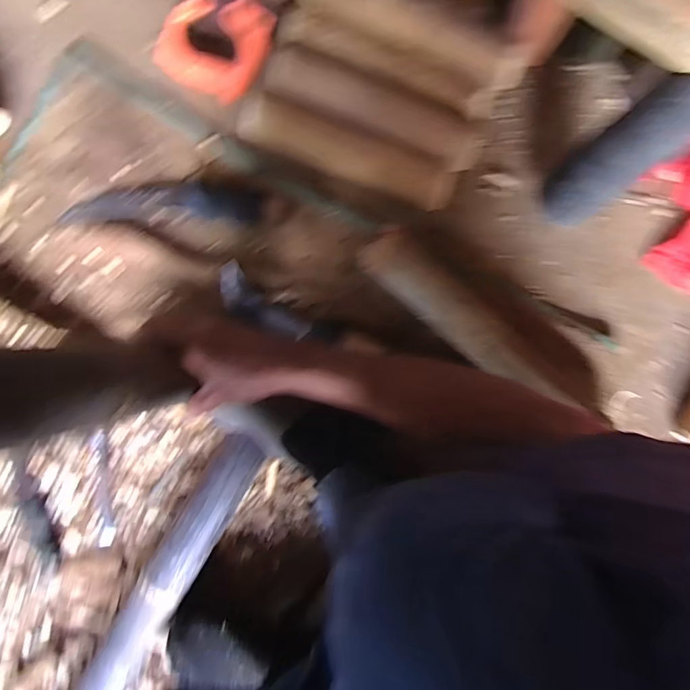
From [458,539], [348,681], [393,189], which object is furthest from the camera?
[393,189]

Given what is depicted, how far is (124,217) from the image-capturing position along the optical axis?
2.047 ft

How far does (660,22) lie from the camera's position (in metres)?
0.390

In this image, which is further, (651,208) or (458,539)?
(651,208)

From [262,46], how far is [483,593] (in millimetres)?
606

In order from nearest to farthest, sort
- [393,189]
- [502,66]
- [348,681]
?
[348,681]
[502,66]
[393,189]

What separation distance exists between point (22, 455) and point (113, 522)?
14.7 cm

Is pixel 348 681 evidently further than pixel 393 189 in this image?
No

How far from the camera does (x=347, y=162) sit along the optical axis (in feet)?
2.007

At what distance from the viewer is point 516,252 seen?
0.649 meters

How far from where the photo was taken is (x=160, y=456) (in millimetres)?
642

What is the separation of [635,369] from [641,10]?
0.442m

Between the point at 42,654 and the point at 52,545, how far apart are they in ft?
0.496

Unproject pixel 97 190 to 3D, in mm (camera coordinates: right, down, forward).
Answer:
(-329, -206, 624)

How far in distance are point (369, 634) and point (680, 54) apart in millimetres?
505

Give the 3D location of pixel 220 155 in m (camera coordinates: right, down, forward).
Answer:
(-0.161, -0.245, 0.608)

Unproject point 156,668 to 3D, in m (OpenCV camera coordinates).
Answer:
(-0.262, 0.448, 0.652)

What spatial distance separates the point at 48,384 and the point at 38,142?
0.464 m

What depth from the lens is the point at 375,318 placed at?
0.630 metres

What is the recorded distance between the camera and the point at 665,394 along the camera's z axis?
654 millimetres

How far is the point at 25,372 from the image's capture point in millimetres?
276

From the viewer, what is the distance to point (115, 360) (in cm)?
34.6

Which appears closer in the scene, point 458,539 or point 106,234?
point 458,539
